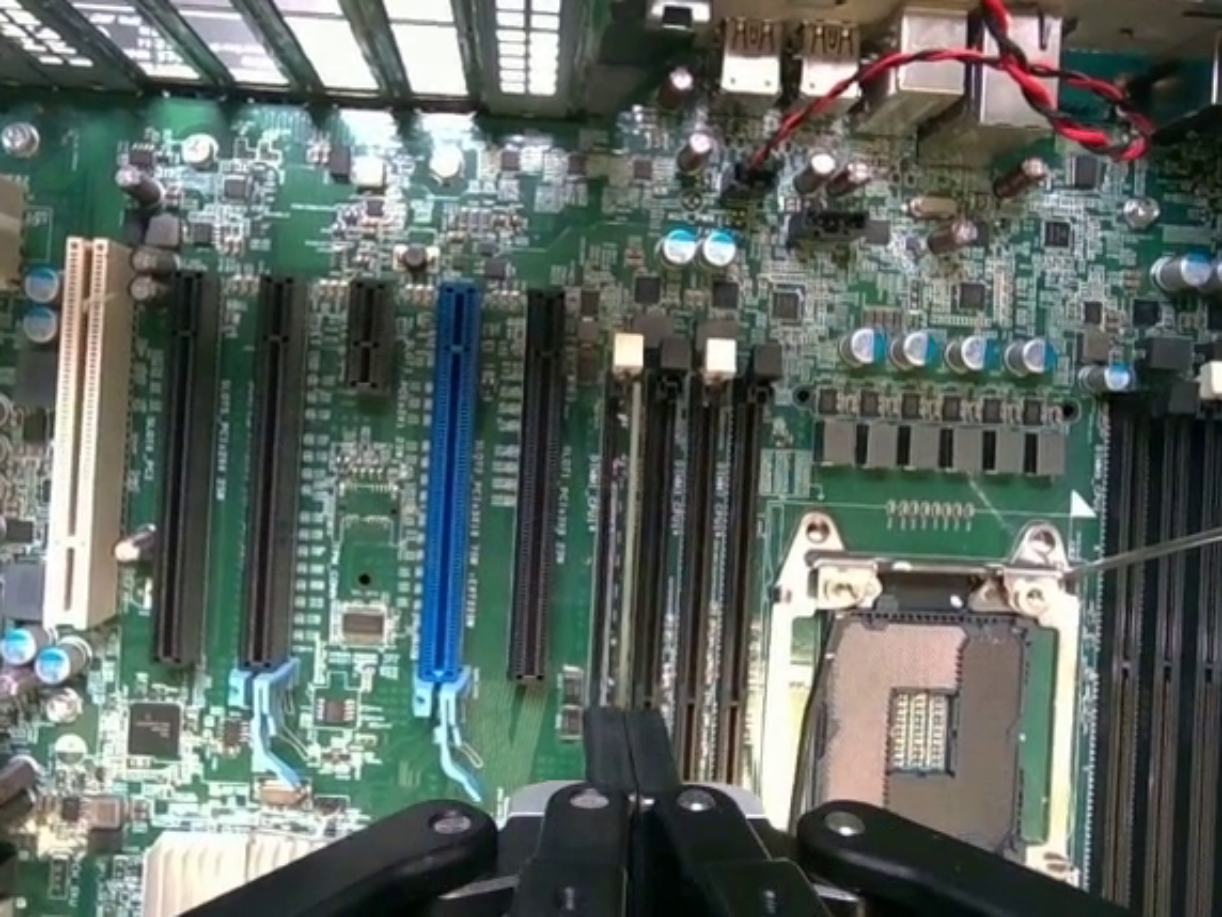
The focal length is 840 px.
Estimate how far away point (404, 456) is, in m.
0.201
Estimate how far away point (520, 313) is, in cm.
20.2
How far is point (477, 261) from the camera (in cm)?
20.2
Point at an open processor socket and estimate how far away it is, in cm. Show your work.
Position in the image: (932, 693)
Opposite edges: (764, 687), (1076, 701)
Span in the image = sqrt((1076 - 764)^2 + (701 - 687)^2) = 312 px
True span ≈ 7.8 cm
Distance from the camera = focal length * true span / span in the image = 840 * 7.8 / 312 = 21.0 cm
